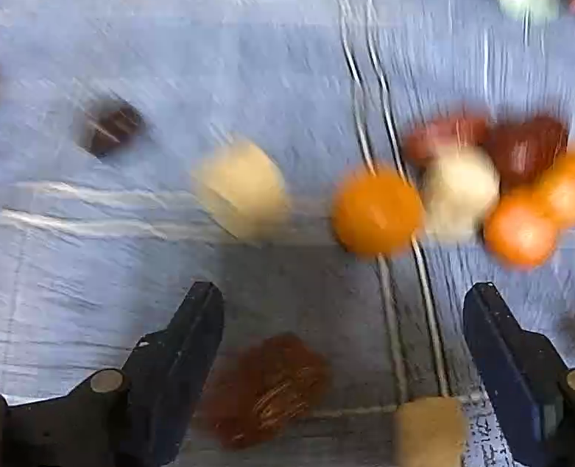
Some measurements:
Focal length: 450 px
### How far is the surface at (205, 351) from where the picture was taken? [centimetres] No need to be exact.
10

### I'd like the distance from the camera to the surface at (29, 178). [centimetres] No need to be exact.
18

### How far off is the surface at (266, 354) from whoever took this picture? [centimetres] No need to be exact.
14

